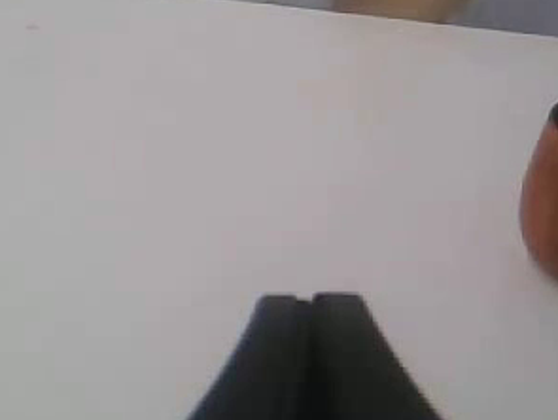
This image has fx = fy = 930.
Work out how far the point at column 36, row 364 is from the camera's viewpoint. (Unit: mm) 326mm
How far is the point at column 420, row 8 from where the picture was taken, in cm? 62.9cm
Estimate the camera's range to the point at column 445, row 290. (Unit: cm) 37.3cm
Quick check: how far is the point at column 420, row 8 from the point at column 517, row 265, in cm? 28.8cm
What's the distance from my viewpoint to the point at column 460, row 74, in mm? 547mm
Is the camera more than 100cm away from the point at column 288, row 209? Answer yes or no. no
